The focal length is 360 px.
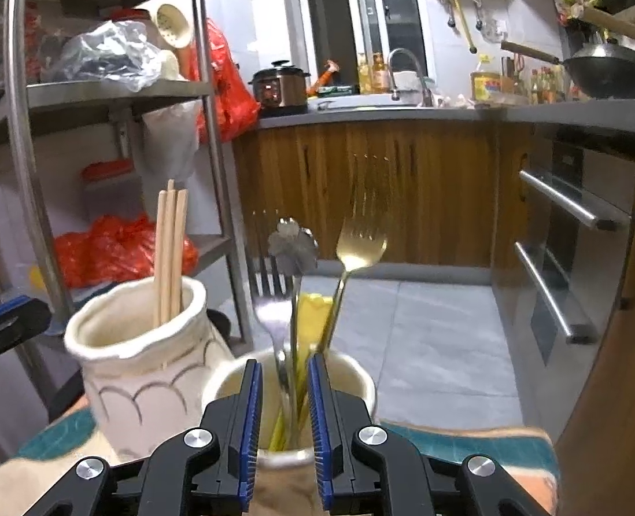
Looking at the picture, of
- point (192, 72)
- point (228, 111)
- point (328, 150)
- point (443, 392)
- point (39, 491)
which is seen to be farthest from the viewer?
point (328, 150)

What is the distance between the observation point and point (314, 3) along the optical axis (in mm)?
1871

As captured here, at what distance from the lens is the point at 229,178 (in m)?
1.649

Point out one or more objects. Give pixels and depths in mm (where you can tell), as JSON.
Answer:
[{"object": "flower-ended silver utensil", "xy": [292, 247], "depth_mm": 166}, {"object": "gold fork", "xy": [362, 242], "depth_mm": 191}, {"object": "steel shelf rack", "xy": [21, 132], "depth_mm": 367}, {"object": "cream vase", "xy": [136, 363], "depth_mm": 138}, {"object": "smaller cream cup", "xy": [353, 383]}, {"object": "built-in oven", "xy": [564, 247], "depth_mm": 648}]

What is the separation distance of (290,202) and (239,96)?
558mm

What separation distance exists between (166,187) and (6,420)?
0.895 metres

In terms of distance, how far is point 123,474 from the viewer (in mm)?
64

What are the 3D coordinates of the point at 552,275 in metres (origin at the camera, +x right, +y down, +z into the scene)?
(0.566, 0.030, 0.722)

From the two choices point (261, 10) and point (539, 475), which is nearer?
point (539, 475)

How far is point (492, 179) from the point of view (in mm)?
1366

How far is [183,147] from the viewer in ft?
3.372

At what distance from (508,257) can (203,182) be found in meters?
1.264

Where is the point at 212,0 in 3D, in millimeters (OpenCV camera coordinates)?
(-487, -1308, 1392)

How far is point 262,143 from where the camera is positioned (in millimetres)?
1601

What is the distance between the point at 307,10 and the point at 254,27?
1.300 feet

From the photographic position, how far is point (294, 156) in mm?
1590

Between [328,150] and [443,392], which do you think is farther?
[328,150]

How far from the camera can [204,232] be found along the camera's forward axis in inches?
57.53
